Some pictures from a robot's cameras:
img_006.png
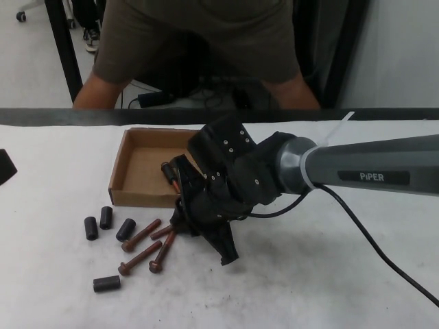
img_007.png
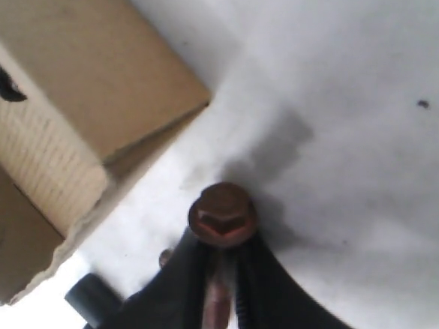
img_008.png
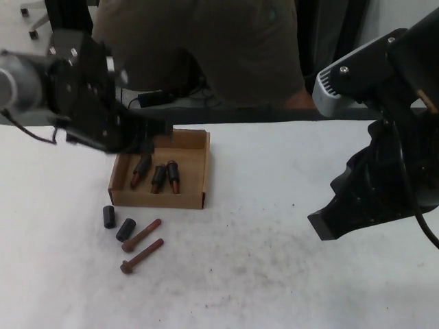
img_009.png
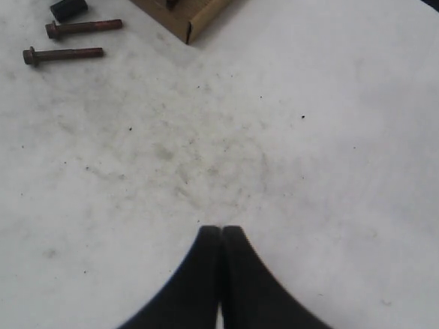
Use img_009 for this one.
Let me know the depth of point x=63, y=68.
37.1cm

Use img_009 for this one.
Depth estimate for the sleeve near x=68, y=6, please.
37.1cm

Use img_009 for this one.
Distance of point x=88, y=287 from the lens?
33.1cm

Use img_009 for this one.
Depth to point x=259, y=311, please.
7.2cm

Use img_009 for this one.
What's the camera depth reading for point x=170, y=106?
37.8cm

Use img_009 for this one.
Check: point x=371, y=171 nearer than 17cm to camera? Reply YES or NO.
NO

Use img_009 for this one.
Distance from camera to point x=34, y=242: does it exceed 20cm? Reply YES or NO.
YES

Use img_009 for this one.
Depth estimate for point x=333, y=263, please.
36.5cm

